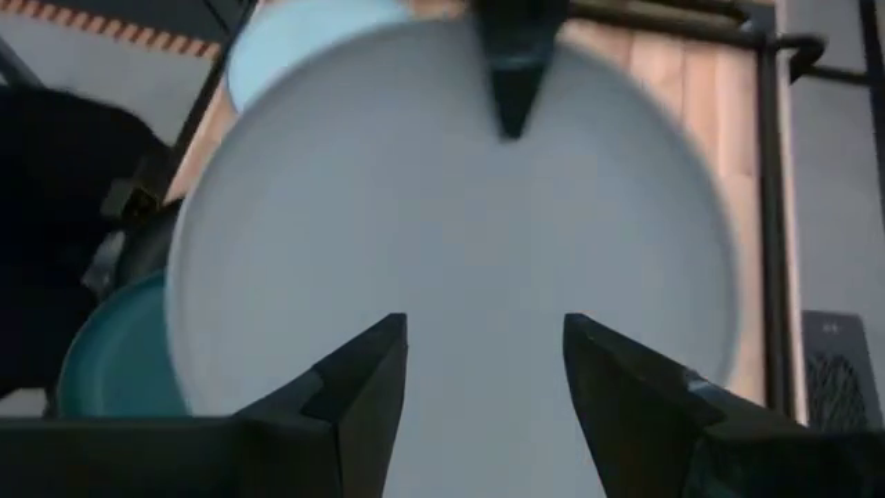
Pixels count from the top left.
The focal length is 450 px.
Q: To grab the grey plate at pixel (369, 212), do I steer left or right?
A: Left.
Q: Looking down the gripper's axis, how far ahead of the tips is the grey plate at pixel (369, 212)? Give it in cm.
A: 12.2 cm.
